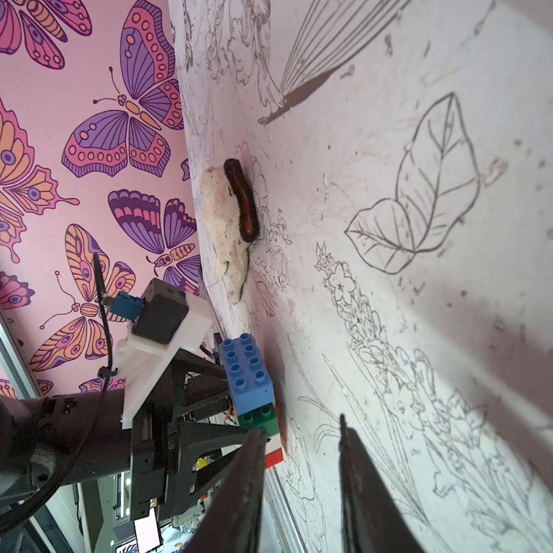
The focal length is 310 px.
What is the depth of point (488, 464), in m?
0.090
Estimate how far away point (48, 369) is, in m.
0.678
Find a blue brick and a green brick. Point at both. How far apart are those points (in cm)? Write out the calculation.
Blue brick: pixel (250, 383), depth ≈ 24.8 cm
Green brick: pixel (259, 417), depth ≈ 26.5 cm
Offset across the image ≈ 3.4 cm
Depth offset = 26.5 - 24.8 = 1.7 cm
Straight-line distance = sqrt(offset across the image^2 + depth offset^2) = sqrt(3.4^2 + 1.7^2) = 3.8 cm
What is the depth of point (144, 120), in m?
0.566
